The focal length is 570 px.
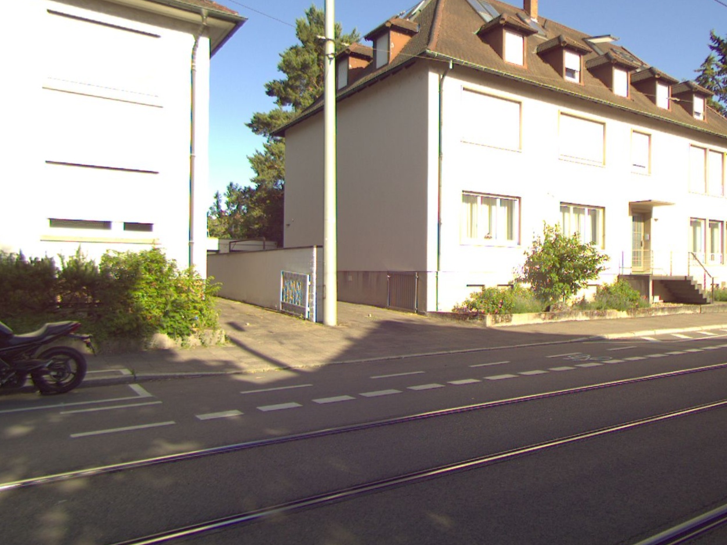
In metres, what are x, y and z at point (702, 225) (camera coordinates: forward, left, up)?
(24.81, -15.39, 2.06)

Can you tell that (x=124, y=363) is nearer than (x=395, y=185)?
Yes

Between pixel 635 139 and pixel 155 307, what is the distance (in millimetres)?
19556

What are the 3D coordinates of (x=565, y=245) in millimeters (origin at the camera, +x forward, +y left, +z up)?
(17682, -6416, 820)

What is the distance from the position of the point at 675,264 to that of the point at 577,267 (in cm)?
819

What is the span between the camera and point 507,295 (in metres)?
16.2

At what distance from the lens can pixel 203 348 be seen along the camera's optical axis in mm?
11040

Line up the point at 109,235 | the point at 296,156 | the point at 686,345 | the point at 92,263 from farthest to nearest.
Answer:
the point at 296,156 → the point at 109,235 → the point at 686,345 → the point at 92,263

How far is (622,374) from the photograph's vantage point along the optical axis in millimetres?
8017

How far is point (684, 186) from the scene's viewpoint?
24082 millimetres

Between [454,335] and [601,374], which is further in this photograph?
[454,335]

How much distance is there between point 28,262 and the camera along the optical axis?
10440mm

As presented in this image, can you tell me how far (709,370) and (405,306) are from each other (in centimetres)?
1005

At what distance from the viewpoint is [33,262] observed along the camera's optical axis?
1040 centimetres

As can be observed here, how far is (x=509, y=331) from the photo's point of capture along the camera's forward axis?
14.3 m

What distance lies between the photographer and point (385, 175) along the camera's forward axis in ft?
61.5

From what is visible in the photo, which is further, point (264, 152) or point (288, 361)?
point (264, 152)

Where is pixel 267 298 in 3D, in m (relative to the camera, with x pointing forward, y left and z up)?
(17.61, 2.87, -0.77)

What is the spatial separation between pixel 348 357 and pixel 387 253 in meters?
8.41

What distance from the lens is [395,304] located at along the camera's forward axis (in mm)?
18154

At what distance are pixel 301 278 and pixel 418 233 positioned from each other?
3.91 metres

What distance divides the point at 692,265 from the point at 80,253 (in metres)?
24.0

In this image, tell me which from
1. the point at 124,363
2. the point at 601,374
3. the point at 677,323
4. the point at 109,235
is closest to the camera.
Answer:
the point at 601,374
